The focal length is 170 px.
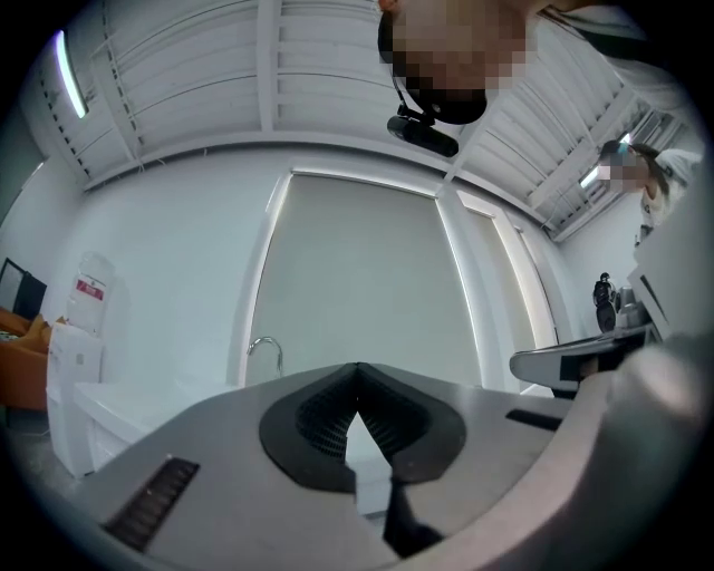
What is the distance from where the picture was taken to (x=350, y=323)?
97.2cm

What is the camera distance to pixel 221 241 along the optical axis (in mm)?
830

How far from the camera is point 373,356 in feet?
3.021

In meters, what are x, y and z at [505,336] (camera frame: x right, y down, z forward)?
(1.082, 0.380, 0.956)

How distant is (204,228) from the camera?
2.752 ft

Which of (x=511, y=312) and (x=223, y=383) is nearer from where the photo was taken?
(x=223, y=383)

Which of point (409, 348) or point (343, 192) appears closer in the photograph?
point (409, 348)

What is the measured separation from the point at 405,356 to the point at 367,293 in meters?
0.453

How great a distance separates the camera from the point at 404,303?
1090 millimetres

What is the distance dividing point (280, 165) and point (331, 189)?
0.496m

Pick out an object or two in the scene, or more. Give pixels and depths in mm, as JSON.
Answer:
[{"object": "faucet", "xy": [266, 339], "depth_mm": 587}]

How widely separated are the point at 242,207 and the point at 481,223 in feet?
7.979

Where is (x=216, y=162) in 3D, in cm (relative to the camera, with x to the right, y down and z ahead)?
(-131.9, -115.5, 111.4)

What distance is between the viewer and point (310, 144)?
1422mm

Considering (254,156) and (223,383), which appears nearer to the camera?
(223,383)

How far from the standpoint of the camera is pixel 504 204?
1838 mm

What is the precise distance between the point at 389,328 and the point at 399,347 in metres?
0.131

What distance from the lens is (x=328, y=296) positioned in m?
1.013
